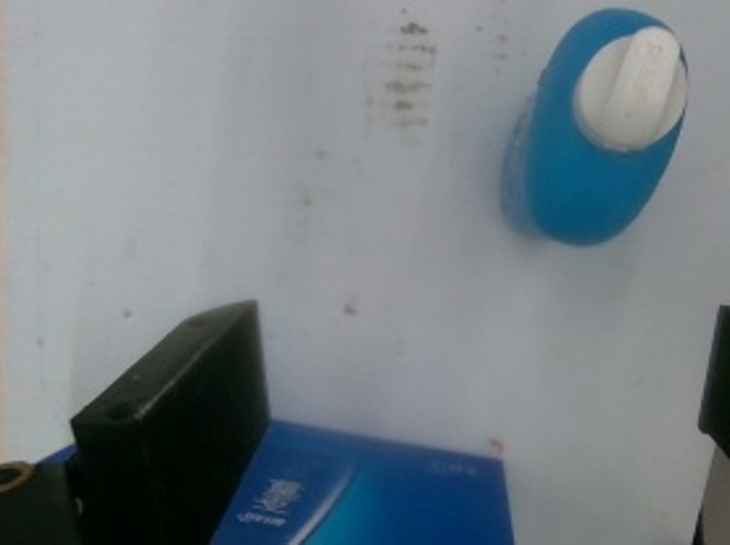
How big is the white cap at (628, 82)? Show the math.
Actual span ≈ 3.1 cm
Edges: (609, 43), (656, 138)
Span in the image = √((656 − 609)² + (138 − 43)²) = 106 px
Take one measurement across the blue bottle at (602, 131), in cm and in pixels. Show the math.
Actual span ≈ 5.1 cm
Edges: (534, 97), (666, 163)
Span in the image = √((666 − 534)² + (163 − 97)²) = 148 px
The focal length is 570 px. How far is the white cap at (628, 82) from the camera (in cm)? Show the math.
Distance from the camera = focal length × actual span ÷ span in the image = 570 × 3.1 ÷ 106 = 16.7 cm
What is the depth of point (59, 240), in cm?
38.7
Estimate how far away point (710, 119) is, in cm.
34.9
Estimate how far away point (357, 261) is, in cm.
37.7
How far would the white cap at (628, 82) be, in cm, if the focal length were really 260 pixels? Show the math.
Distance from the camera = focal length × actual span ÷ span in the image = 260 × 3.1 ÷ 106 = 7.6 cm
